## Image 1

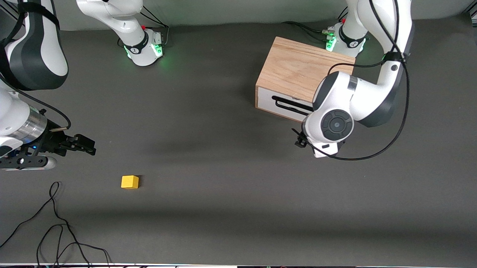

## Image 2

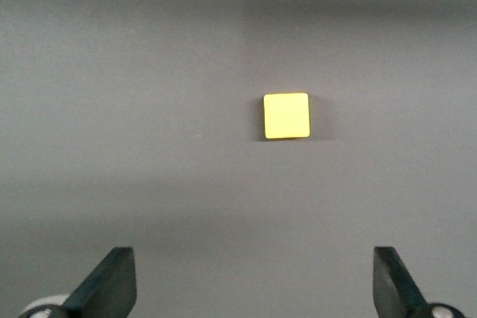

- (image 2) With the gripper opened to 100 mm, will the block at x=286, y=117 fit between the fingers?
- Yep
